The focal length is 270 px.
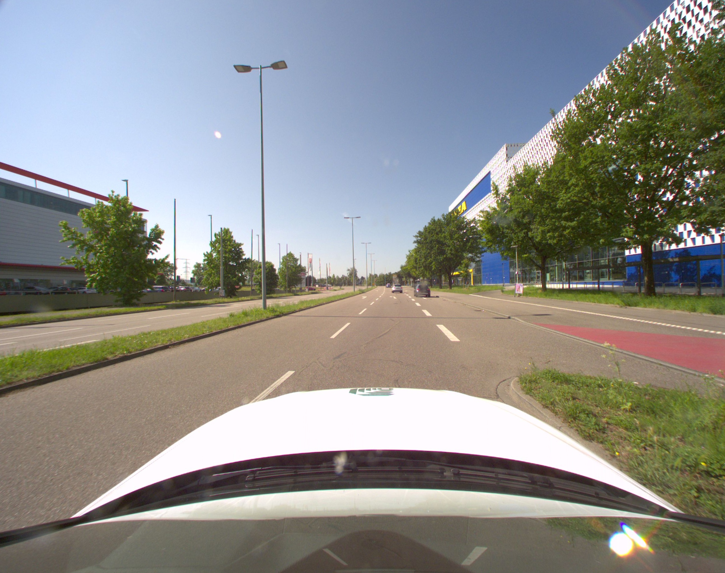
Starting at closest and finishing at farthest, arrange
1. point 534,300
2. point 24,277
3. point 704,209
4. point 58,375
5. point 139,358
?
1. point 58,375
2. point 139,358
3. point 704,209
4. point 534,300
5. point 24,277

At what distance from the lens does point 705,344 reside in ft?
20.2

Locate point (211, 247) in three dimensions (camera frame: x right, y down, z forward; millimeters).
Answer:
(-22784, -5417, 39460)

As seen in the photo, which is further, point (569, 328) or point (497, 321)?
point (497, 321)

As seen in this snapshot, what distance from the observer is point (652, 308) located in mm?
11951

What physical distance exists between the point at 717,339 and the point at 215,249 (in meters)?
43.9

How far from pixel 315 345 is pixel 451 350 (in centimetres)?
329

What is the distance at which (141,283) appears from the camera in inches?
1055

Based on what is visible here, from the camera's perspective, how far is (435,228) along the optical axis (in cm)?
5229

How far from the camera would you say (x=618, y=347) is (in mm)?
6427

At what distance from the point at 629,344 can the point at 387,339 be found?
19.2 feet

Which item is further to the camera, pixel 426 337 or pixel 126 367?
pixel 426 337

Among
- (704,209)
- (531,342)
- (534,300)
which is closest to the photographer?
(531,342)

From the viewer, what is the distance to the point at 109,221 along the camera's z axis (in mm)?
24040

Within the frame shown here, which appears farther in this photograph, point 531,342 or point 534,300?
point 534,300

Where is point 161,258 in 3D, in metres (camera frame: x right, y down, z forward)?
(-20.76, -2.65, 27.29)

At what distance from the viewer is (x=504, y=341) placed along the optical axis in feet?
23.8

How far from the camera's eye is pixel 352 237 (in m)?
43.0

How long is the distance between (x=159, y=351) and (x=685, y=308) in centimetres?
1771

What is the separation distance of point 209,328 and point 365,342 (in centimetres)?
532

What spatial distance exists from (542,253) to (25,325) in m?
39.9

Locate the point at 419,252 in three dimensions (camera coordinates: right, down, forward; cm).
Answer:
(1219, -755, 6354)

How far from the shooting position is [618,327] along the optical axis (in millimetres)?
8574
